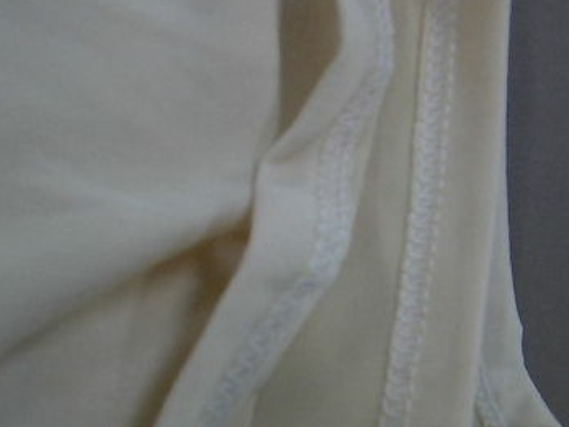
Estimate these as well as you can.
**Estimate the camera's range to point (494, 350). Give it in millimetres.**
175

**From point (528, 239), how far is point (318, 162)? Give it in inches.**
2.5

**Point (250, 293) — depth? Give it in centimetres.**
15.1

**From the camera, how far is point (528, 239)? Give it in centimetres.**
19.0

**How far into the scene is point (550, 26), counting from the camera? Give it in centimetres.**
19.7

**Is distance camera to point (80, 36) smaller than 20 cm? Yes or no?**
yes

